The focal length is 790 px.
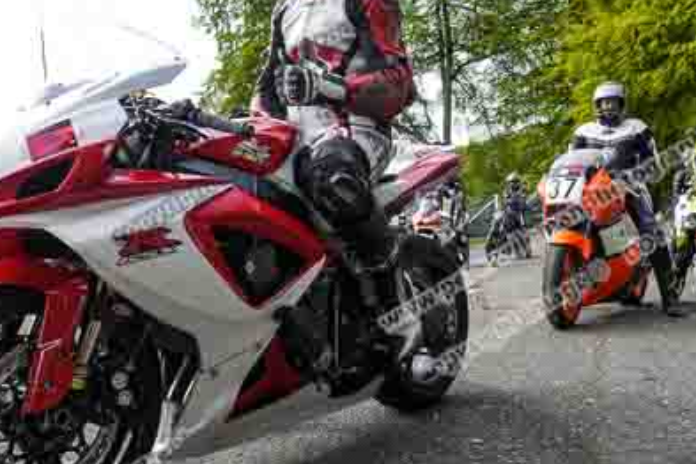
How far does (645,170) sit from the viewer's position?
21.3 feet

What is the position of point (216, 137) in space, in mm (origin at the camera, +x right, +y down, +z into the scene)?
(-408, -300, 2481)

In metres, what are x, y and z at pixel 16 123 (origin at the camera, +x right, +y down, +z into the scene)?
(-0.91, -0.30, 2.20)

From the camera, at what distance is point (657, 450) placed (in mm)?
2836

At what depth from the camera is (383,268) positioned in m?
3.11

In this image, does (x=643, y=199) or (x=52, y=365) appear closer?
(x=52, y=365)

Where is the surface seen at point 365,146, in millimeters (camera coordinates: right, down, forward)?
(71, -333, 3012)

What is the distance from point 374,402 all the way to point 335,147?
161 cm

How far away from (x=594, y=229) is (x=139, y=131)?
4.50 meters

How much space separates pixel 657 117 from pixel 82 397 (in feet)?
68.6

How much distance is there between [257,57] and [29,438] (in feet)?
75.9

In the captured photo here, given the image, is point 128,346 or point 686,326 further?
point 686,326

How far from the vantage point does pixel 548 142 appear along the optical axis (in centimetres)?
2642

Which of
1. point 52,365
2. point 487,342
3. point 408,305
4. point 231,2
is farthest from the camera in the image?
point 231,2

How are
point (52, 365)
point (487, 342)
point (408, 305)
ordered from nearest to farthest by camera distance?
point (52, 365), point (408, 305), point (487, 342)

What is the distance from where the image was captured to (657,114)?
815 inches

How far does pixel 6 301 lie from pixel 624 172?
5.26m

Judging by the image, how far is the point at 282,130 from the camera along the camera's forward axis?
2740 millimetres

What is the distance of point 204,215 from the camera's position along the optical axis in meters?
2.32

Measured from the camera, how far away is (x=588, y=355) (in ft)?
15.8

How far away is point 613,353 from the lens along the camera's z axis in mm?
4802

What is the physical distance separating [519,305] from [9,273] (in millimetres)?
6013

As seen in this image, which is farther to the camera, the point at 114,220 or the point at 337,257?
the point at 337,257
